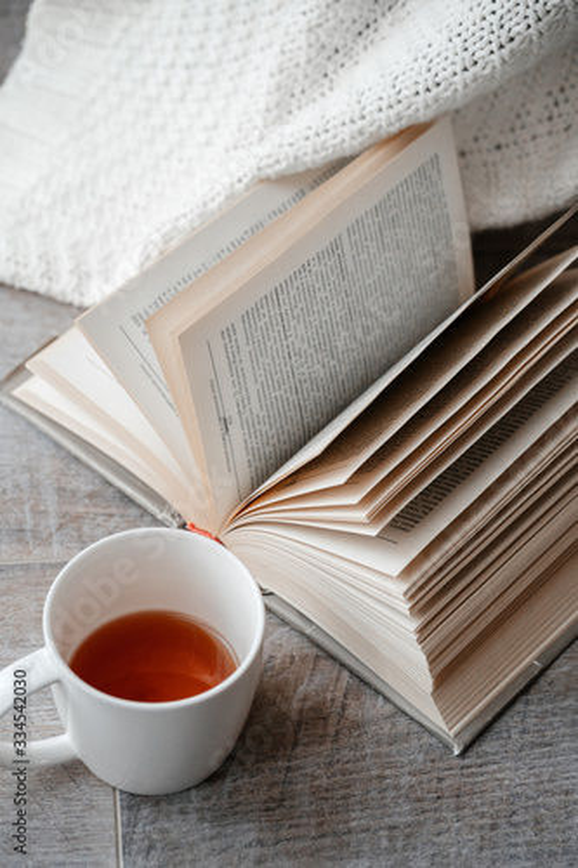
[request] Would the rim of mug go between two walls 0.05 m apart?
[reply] No
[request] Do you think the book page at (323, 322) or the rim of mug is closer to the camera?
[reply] The rim of mug, by the look of it.
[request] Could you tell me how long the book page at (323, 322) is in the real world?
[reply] 0.183 m end to end.
